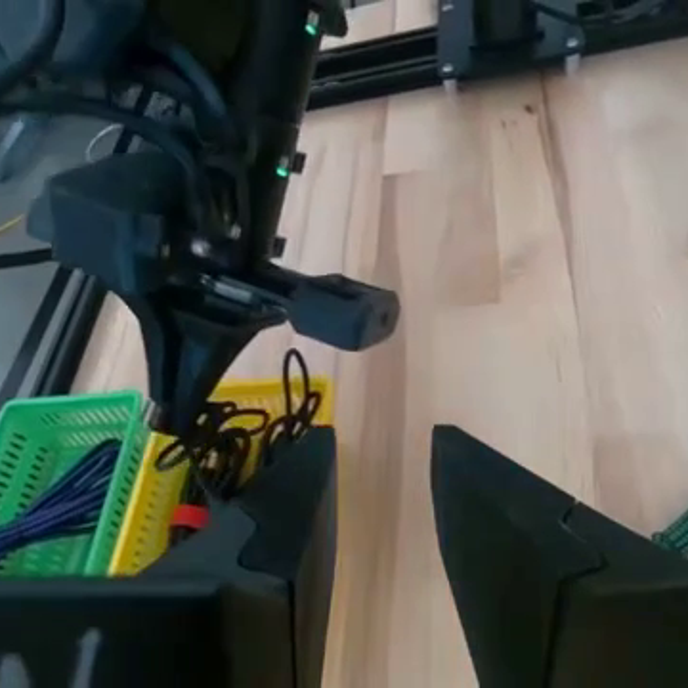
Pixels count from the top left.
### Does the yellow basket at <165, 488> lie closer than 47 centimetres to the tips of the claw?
yes

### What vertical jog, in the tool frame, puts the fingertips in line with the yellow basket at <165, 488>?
14.9 centimetres down

